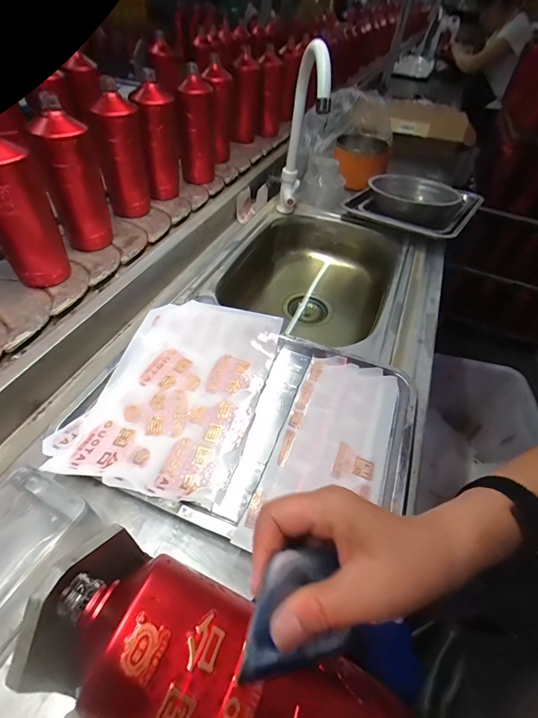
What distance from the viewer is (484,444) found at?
1.260 meters

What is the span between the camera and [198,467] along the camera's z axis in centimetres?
39.7

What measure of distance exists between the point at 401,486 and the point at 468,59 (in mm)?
2708

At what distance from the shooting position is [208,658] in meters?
0.188

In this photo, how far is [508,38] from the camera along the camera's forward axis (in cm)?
166.9

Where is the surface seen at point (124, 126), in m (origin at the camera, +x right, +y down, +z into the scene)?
(-0.241, -0.387, 0.597)

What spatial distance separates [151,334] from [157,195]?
40.6 centimetres

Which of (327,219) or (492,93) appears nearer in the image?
(327,219)

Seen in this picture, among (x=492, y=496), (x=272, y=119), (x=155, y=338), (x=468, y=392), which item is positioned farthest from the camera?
(x=468, y=392)

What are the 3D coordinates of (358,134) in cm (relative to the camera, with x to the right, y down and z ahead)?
(23.7, -59.4, 95.2)

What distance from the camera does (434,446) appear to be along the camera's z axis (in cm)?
128.1

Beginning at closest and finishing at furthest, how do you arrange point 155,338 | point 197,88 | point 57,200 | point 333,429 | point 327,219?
point 333,429, point 155,338, point 57,200, point 197,88, point 327,219

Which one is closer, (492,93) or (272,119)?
(272,119)

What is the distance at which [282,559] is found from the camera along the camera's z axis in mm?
207

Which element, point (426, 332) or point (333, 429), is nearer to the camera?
point (333, 429)

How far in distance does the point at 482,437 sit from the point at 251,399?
112.7 centimetres

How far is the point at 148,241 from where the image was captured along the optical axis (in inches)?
25.91

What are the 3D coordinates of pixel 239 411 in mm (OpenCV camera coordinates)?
(-38, 66, 451)

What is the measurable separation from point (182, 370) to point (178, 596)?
12.09 inches

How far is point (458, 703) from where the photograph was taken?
27.7 centimetres

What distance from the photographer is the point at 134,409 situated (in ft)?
1.451

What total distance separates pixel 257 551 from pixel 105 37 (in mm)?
2464

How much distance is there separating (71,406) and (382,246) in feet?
2.295
